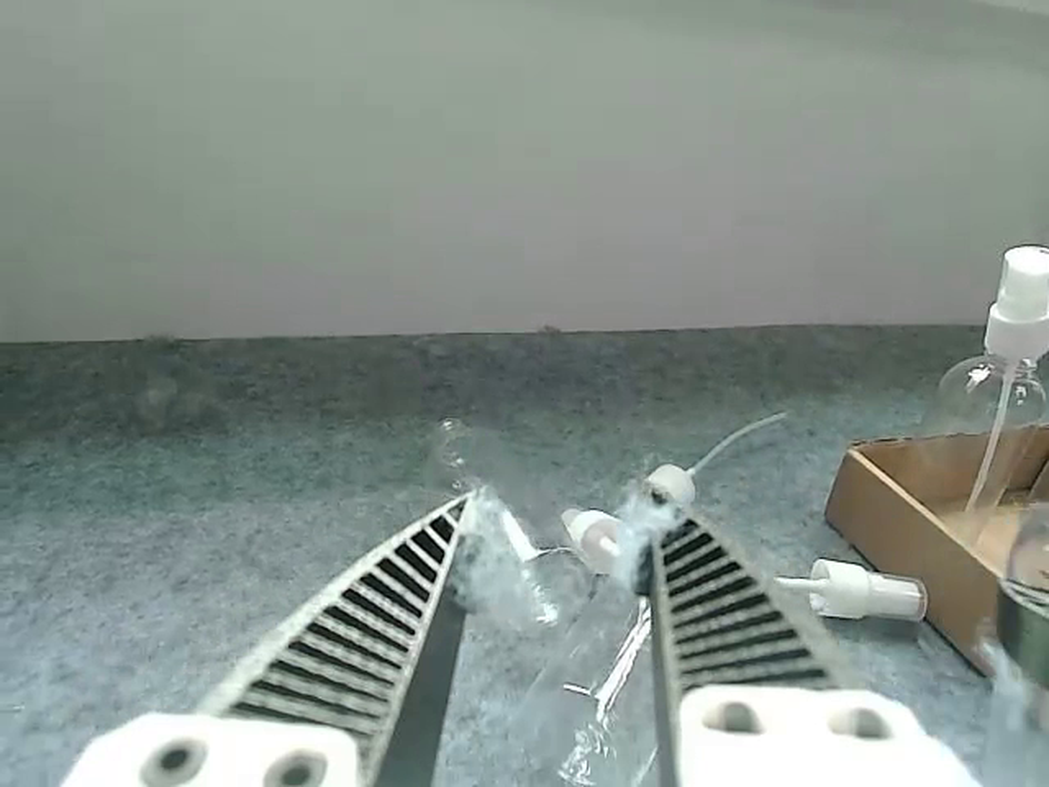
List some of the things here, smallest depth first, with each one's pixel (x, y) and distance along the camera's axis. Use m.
1. clear plastic bottle: [587, 720]; 0.258 m
2. white spray pump: [1017, 332]; 0.302 m
3. white spray pump: [840, 589]; 0.306 m
4. clear plastic bottle: [999, 394]; 0.318 m
5. brown cardboard box: [899, 502]; 0.329 m
6. clear plastic bottle: [466, 458]; 0.383 m

